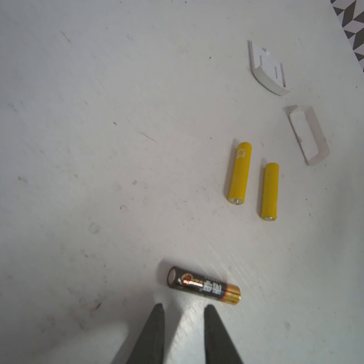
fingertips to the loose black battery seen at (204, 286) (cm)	2
